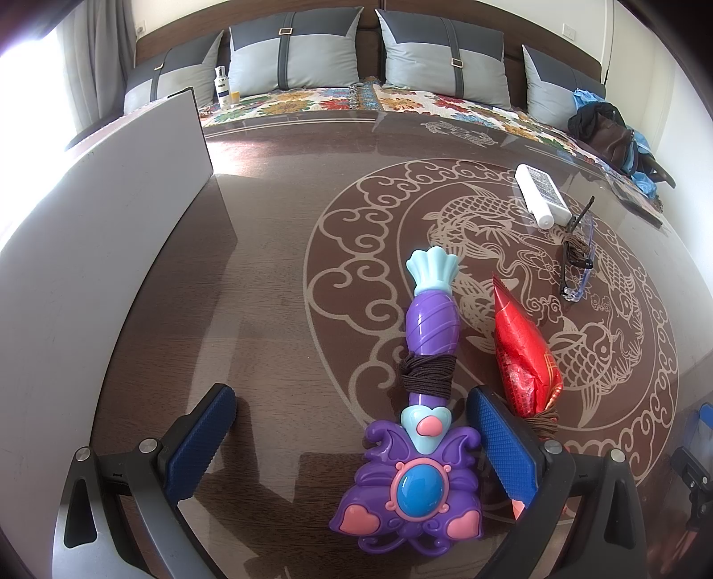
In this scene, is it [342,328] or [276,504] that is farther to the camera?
[342,328]

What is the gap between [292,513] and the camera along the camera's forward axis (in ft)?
0.28

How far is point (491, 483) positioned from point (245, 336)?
13.7 centimetres

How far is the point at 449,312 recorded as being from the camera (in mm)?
103

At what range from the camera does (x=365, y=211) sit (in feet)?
0.62

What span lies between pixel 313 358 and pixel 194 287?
91mm

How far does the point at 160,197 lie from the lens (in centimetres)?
16.0

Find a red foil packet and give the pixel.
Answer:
(521, 352)

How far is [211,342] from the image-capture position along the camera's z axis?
13.0 cm

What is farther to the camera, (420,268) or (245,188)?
(245,188)

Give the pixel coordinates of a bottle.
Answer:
(221, 87)

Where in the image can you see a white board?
(102, 222)

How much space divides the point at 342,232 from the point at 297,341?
0.08m

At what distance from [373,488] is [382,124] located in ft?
1.32

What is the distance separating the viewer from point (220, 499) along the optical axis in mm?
87

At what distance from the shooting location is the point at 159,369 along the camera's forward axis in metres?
0.12

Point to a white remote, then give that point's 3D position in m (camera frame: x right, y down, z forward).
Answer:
[541,193], at (0.179, -0.107, 0.194)

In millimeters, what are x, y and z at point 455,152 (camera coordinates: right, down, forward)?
(124, -182, 267)

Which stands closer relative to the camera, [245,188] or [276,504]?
[276,504]

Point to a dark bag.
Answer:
[610, 133]

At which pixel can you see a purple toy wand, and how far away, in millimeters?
(430,338), 99 millimeters

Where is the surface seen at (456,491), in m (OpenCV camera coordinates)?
(0.036, 0.062, 0.073)

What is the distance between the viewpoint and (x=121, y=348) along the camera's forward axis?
0.13m
